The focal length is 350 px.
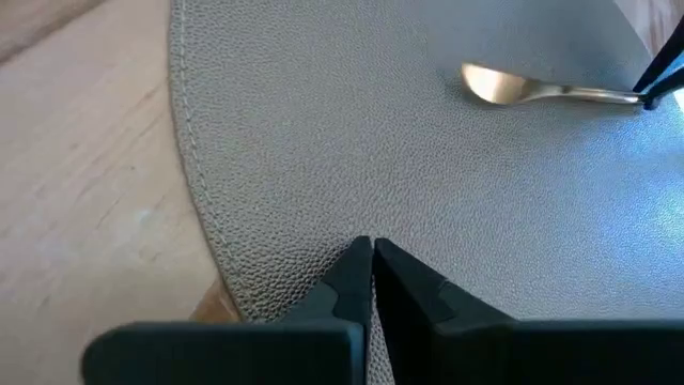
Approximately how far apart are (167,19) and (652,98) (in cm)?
29.5

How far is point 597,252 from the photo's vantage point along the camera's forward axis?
16.7 centimetres

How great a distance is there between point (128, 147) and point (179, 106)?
0.018 m

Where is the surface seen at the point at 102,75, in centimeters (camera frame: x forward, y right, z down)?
(9.4, -6.6, -3.3)

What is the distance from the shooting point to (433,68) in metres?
0.151

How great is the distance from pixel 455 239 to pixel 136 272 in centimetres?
10.4

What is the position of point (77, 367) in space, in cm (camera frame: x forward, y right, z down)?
(7.6, -6.0, 3.8)

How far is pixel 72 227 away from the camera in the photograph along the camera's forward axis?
83mm

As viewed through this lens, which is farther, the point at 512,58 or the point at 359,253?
the point at 512,58

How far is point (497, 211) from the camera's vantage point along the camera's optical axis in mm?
144

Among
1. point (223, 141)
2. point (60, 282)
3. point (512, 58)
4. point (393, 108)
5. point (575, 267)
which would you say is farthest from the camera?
point (512, 58)

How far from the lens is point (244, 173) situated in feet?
0.336

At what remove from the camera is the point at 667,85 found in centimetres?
22.7

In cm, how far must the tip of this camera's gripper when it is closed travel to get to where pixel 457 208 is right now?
4.5

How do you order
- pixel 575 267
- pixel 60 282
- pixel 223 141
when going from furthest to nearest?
1. pixel 575 267
2. pixel 223 141
3. pixel 60 282

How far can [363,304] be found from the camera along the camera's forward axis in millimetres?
65

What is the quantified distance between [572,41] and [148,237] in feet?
0.850

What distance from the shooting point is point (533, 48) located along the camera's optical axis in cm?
19.3

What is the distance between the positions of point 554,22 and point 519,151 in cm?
11.3

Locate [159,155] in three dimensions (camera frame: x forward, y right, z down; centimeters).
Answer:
(9.4, -5.1, -1.1)

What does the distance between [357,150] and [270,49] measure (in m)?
0.045

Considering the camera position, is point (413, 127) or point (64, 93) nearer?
point (64, 93)

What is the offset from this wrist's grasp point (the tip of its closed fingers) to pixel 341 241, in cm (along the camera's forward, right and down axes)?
(0.1, -1.1, -0.5)

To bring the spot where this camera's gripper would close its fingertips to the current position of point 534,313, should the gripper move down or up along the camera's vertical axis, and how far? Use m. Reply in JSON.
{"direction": "down", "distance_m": 0.028}

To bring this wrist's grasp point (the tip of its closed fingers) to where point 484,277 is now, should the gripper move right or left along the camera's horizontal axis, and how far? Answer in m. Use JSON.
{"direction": "right", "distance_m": 0.043}

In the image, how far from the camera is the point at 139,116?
9.5 cm
